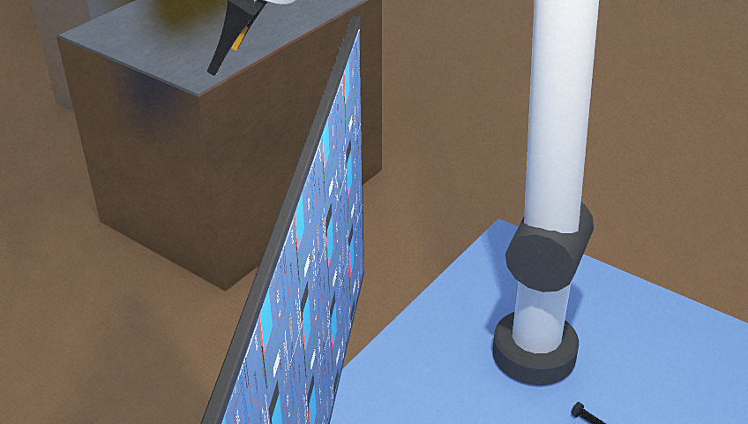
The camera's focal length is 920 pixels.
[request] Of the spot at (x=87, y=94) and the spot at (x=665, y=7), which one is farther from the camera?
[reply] the spot at (x=665, y=7)
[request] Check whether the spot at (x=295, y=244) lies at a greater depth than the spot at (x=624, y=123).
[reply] no
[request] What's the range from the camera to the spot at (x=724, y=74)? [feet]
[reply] 9.9 feet
